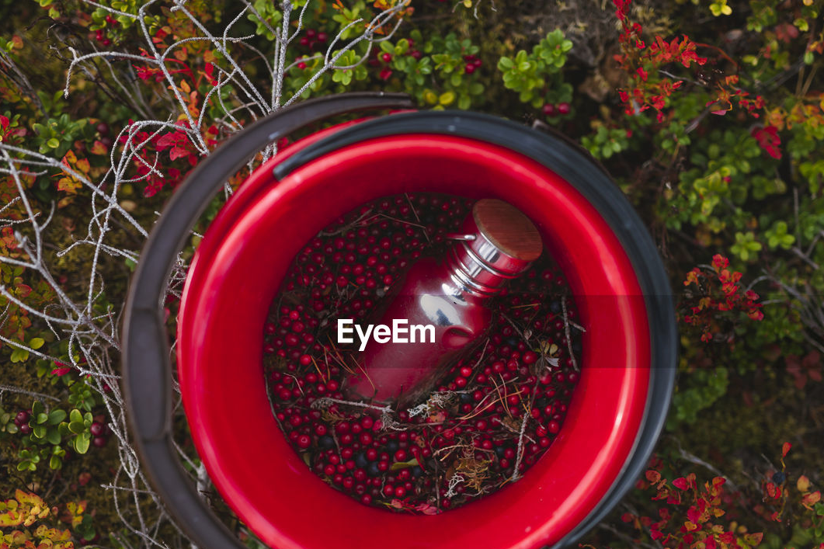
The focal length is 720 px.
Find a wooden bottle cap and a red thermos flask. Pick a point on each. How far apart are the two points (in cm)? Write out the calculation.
Wooden bottle cap: at (508, 230), depth ≈ 44.3 cm
Red thermos flask: at (443, 307), depth ≈ 47.4 cm
Offset in the image plane ≈ 6.2 cm
Depth offset = 47.4 − 44.3 = 3.1 cm
Total distance = √(offset in the image plane² + depth offset²) = √(6.2² + 3.1²) = 6.9 cm
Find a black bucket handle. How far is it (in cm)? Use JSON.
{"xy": [157, 367], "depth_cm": 35.0}
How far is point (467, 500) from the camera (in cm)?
50.1
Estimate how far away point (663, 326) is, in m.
0.414
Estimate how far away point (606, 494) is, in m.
0.416
